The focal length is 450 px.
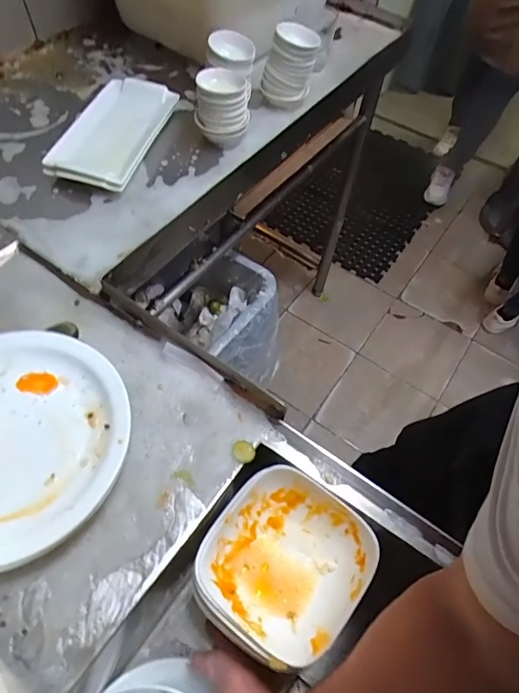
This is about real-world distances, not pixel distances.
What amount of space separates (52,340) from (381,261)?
1.554 m

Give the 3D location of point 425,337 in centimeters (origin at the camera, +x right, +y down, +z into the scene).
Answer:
(60.2, -3.3, 162.6)

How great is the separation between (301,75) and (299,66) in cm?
1.8

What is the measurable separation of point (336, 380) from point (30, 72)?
1158 millimetres

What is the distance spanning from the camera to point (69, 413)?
0.470 meters

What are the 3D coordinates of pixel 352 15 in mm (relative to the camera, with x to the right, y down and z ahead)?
(236, -830, 1135)

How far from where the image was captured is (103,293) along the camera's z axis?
57.6 centimetres

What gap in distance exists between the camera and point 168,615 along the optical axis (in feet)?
1.875

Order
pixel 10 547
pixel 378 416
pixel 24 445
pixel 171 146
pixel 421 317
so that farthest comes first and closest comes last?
pixel 421 317 → pixel 378 416 → pixel 171 146 → pixel 24 445 → pixel 10 547

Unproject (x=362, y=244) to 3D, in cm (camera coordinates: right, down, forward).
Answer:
(43.3, -42.7, 189.5)

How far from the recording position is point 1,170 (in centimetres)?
68.7

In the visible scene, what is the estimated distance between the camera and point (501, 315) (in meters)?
1.582

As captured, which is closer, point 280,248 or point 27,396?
point 27,396

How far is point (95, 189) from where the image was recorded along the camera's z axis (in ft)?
2.175

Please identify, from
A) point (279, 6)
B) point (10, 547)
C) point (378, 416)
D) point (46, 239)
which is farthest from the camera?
point (378, 416)

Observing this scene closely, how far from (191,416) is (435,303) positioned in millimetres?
1413

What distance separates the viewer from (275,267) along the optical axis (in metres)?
1.908

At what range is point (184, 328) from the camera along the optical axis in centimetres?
109.7

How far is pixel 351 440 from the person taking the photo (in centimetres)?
141.2

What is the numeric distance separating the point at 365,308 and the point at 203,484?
1347mm

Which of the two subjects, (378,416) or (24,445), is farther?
(378,416)

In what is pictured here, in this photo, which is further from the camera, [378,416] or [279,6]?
[378,416]

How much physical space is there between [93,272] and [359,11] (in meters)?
0.999
